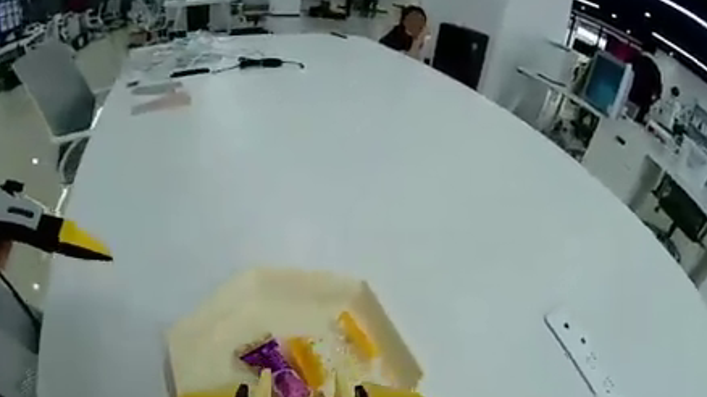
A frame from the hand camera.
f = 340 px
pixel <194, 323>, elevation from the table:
27 mm.
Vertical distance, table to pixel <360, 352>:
19 mm.
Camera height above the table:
293 mm.
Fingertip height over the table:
166 mm.
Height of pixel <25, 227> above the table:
142 mm.
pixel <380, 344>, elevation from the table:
16 mm.
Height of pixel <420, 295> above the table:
0 mm.
